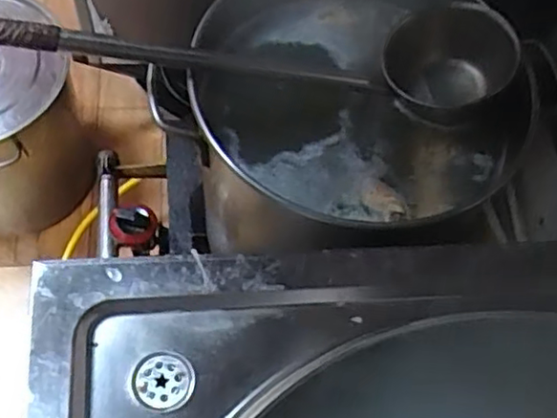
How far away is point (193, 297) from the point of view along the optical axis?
50.6 cm

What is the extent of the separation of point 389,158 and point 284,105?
0.135 metres

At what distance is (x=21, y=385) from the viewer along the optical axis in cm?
130.5

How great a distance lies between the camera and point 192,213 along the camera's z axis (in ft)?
3.542

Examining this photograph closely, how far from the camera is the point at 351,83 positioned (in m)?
0.789

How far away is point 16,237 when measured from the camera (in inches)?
56.67

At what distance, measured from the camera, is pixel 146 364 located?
481 millimetres

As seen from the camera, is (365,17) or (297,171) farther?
(365,17)

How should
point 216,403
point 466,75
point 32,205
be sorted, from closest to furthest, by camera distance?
point 216,403 → point 466,75 → point 32,205

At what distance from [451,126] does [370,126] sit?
92 millimetres

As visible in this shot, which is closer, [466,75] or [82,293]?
[82,293]

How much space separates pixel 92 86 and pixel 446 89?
104.9cm

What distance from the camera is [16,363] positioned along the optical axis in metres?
1.328

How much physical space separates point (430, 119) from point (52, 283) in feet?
1.552

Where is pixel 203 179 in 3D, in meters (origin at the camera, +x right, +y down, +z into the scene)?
(-0.116, -0.045, 1.036)

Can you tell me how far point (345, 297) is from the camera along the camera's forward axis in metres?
0.519

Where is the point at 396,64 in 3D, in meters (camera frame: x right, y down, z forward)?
(0.148, -0.179, 0.849)

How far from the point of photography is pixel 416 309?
1.695ft

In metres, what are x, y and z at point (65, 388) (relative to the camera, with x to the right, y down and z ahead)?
(-0.152, 0.128, 0.460)

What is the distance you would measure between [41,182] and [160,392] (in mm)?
1052

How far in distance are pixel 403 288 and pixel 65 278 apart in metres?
0.265

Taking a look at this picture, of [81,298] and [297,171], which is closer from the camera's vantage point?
[81,298]

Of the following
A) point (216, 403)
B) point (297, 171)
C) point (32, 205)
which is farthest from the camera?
point (32, 205)
